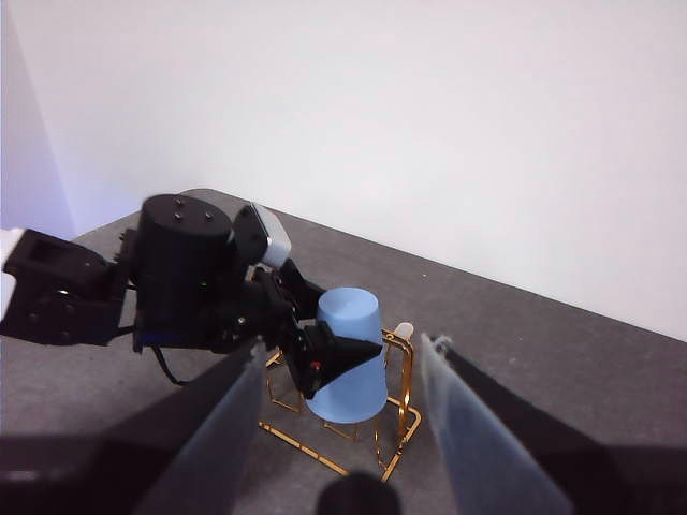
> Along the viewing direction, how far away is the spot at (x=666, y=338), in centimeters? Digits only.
76.7
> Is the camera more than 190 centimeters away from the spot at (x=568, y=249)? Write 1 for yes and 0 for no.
0
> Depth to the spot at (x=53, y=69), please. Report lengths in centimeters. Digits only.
118.3
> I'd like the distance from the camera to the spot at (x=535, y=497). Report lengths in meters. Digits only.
0.074
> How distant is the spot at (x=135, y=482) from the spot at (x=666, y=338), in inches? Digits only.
34.8
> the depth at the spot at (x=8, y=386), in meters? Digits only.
0.641
